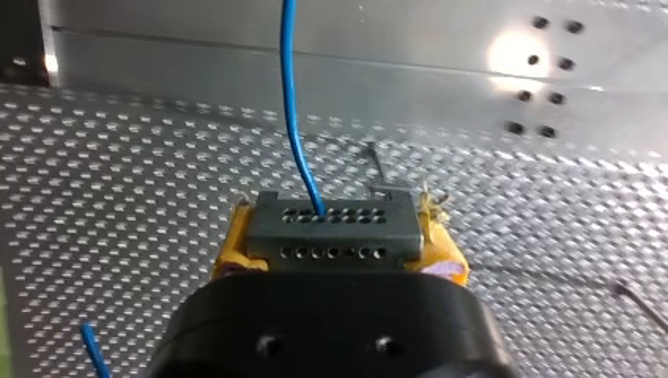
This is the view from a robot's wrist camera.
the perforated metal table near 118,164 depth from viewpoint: 45 centimeters
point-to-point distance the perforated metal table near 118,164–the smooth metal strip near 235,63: 15 centimeters
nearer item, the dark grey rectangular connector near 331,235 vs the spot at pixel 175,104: the dark grey rectangular connector near 331,235
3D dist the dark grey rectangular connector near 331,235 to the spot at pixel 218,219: 37 centimeters
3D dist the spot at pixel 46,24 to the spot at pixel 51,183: 15 centimeters
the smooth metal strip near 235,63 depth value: 41 centimeters
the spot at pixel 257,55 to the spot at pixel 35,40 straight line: 19 centimeters
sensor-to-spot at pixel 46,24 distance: 40 centimeters
